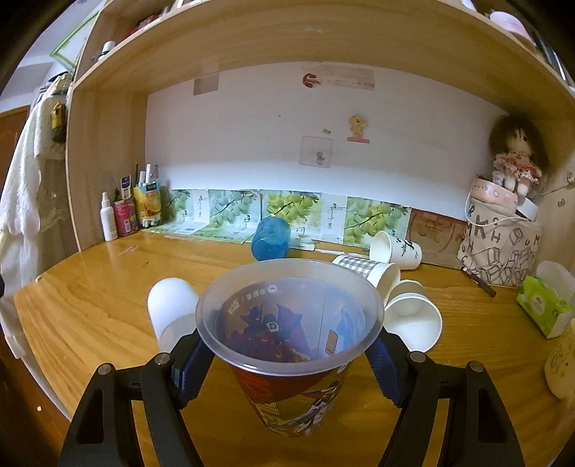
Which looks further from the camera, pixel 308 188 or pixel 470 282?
pixel 308 188

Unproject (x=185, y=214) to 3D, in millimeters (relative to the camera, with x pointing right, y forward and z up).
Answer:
(-316, 608, 116)

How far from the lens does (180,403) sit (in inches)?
2.43

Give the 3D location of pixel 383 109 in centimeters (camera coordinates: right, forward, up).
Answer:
(20.8, 38.8, 32.2)

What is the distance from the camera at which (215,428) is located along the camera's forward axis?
128 mm

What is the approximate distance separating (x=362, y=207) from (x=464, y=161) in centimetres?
29.8

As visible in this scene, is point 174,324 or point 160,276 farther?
point 160,276

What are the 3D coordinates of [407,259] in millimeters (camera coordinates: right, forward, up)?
(209, 359, -10)

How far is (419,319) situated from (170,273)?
0.371 m

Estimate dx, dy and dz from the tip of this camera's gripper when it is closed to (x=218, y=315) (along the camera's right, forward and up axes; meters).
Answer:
(-0.037, -0.027, 0.006)

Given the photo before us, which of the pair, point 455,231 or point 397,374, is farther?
point 455,231

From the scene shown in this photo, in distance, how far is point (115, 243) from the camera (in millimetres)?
448

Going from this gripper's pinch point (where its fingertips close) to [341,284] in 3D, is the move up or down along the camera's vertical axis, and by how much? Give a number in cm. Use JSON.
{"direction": "up", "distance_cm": 2.0}

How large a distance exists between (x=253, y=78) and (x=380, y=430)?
2.194 feet

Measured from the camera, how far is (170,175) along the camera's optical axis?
571 millimetres

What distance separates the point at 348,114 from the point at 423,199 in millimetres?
262

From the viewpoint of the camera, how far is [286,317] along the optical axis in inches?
4.82

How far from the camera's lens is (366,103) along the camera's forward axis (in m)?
0.393

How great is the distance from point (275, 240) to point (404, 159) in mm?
345

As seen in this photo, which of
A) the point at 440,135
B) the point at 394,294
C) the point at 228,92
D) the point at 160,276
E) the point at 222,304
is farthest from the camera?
the point at 228,92

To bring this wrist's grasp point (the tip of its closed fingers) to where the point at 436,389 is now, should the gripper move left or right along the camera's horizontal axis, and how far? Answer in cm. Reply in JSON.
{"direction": "right", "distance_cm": 4.8}

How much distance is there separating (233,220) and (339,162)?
31.1cm

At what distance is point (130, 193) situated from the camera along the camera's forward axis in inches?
18.86

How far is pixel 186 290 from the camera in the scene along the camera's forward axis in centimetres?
21.7

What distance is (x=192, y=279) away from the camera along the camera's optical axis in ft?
1.089

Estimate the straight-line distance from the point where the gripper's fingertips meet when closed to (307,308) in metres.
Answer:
0.012

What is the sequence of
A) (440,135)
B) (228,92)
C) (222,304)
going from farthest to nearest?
(228,92) → (440,135) → (222,304)
